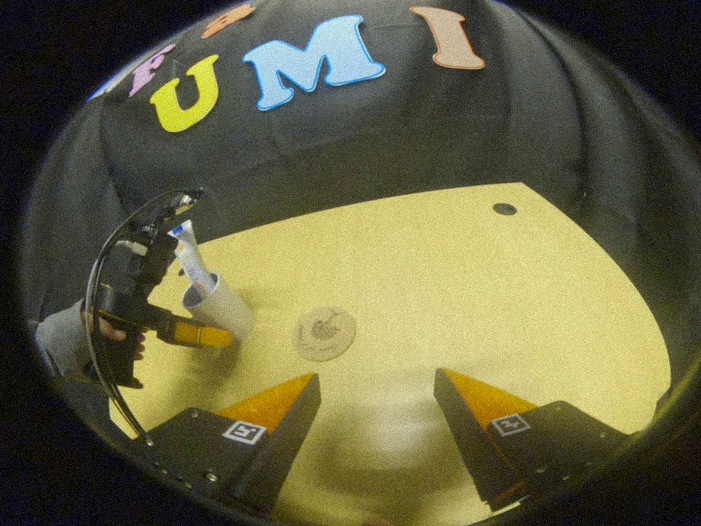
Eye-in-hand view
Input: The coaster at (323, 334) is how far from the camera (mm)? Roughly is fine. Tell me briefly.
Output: Maybe 304 mm.
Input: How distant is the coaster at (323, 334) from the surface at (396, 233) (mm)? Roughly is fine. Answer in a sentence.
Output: That's roughly 264 mm.
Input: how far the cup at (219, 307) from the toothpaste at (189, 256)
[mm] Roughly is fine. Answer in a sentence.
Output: It comes to 92 mm.
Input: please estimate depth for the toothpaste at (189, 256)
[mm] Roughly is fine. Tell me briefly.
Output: About 277 mm from the camera.
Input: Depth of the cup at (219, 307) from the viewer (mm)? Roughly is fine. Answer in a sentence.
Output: It's 285 mm away.
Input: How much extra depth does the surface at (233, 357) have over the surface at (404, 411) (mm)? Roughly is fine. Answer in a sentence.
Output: I'd say 110 mm.
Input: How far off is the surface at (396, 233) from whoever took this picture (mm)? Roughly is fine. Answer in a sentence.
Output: The camera is 454 mm from the surface at (396, 233).
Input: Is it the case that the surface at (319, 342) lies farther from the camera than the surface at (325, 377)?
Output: Yes
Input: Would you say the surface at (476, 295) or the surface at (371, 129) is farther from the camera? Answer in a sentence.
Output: The surface at (371, 129) is further away.
